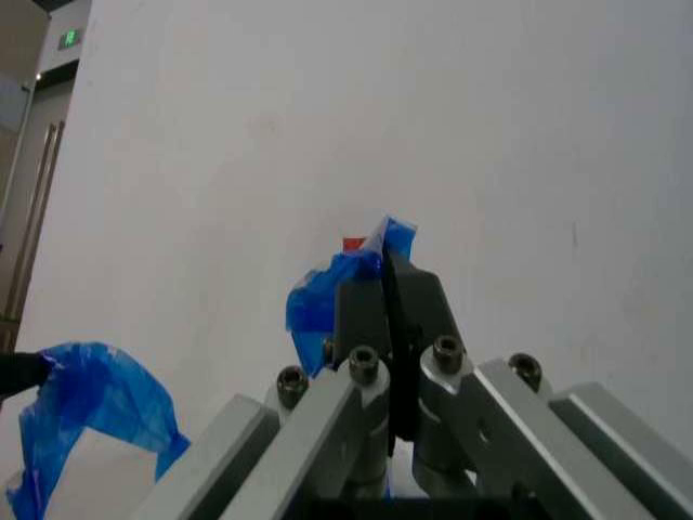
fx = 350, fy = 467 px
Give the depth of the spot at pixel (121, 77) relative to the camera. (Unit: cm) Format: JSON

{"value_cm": 80.5}

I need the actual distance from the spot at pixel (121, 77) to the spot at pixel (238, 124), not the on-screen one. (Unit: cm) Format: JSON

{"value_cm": 38.8}

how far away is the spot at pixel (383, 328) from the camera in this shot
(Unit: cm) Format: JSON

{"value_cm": 10.4}

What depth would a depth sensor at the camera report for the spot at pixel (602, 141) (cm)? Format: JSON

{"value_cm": 40.8}

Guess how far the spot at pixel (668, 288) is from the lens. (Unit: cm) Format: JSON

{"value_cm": 36.1}

